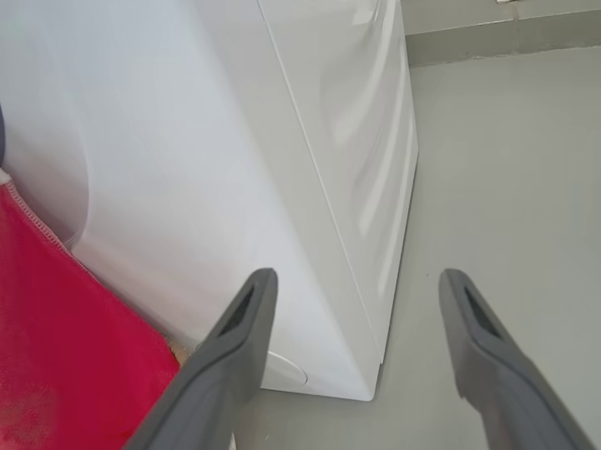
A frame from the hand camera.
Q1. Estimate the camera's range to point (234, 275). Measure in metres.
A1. 0.276 metres

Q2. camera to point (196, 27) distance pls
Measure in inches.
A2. 6.2 inches

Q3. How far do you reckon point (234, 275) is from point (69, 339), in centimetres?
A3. 13.6 centimetres

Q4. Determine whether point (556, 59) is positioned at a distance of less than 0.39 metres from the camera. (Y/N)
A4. N

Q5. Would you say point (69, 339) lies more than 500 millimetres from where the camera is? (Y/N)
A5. N

